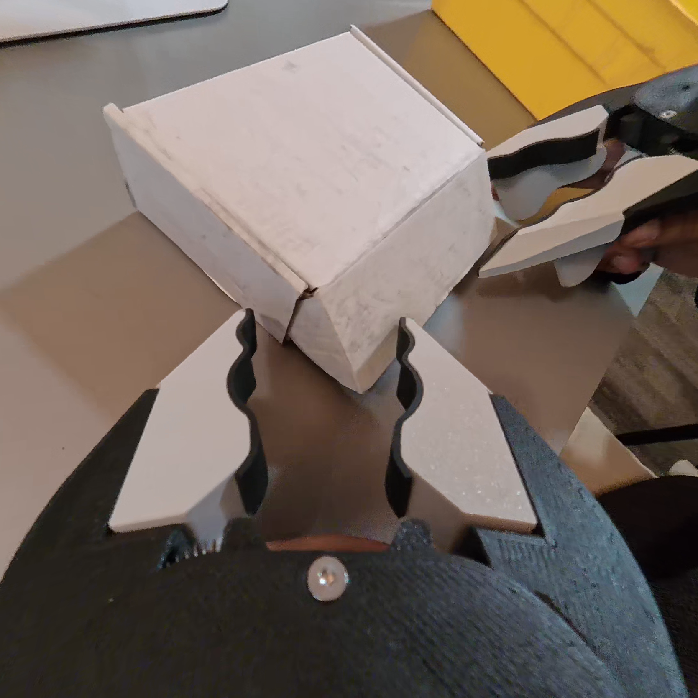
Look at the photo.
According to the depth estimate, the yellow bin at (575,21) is 281 mm from the camera.
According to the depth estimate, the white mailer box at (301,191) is 138 mm from the camera.
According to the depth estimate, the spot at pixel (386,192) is 152 mm from the camera.
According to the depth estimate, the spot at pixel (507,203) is 249 mm from the camera.
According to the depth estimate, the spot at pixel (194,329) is 157 mm from the camera.
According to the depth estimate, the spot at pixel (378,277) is 143 mm from the camera.
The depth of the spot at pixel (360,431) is 166 mm.
